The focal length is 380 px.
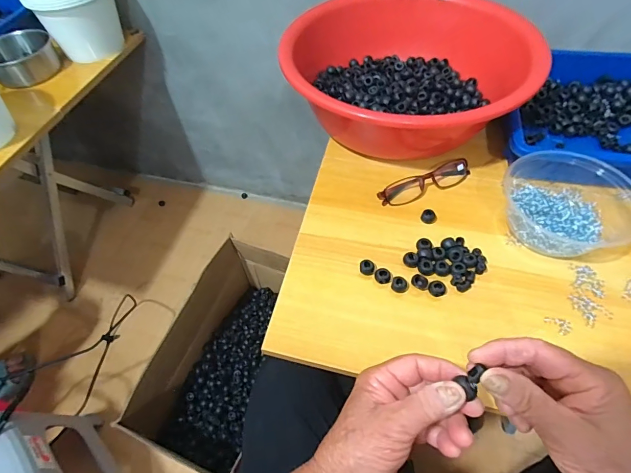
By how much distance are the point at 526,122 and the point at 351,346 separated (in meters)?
0.435

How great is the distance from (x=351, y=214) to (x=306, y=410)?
0.787 feet

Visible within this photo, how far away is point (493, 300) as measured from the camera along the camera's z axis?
0.425 meters

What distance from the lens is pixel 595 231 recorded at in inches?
17.68

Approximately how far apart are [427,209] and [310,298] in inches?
7.70

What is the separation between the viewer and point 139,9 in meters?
0.763

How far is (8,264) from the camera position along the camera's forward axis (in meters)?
0.936

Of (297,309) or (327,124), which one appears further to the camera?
(327,124)

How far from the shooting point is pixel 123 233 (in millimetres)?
1033

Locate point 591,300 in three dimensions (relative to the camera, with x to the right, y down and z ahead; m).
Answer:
(0.291, 0.067, 0.420)

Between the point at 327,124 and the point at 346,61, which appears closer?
the point at 327,124

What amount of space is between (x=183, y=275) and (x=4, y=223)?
512 mm

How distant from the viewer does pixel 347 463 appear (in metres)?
0.269

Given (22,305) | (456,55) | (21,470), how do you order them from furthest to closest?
1. (22,305)
2. (456,55)
3. (21,470)

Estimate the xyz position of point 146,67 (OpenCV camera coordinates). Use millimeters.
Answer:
(-401, -399, 866)

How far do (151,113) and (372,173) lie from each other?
0.758 m

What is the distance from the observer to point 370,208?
0.501 m

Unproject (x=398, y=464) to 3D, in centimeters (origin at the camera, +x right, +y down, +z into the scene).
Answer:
(5.6, 15.7, 26.4)

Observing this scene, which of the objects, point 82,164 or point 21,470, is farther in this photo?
point 82,164

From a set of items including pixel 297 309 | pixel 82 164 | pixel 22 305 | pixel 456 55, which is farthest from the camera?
pixel 82 164

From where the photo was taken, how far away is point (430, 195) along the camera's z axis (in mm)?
511

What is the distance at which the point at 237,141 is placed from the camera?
1010 millimetres

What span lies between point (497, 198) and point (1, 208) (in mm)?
1170
